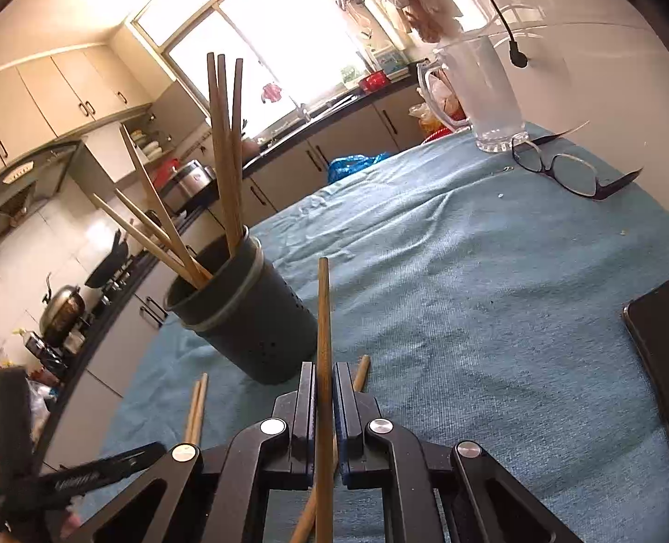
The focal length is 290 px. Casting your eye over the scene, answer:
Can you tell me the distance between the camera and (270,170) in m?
1.399

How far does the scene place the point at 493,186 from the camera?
251mm

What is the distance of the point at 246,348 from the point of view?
0.599 feet

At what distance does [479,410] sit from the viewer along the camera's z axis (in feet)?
0.384

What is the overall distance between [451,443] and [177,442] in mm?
242

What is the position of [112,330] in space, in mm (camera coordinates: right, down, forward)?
(-830, 203, 813)

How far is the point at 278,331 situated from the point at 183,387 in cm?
17.9

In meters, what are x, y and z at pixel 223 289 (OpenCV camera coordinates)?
(-0.066, 0.010, 0.161)

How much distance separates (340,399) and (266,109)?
2.104 m

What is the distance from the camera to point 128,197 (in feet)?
5.216

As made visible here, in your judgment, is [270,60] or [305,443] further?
[270,60]

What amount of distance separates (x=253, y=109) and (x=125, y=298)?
1.543 meters

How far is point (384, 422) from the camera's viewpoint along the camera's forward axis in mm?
77

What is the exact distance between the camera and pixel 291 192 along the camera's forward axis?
1470mm

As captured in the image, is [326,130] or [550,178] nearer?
[550,178]

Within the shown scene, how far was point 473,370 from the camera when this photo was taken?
0.136 m

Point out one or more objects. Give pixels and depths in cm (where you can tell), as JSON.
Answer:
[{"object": "glass mug", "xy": [486, 97]}, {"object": "wooden chopstick", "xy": [323, 310]}, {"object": "dark holder", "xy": [250, 319], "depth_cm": 17.6}, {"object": "black phone", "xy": [663, 328]}]

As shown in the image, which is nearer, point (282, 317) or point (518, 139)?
point (282, 317)
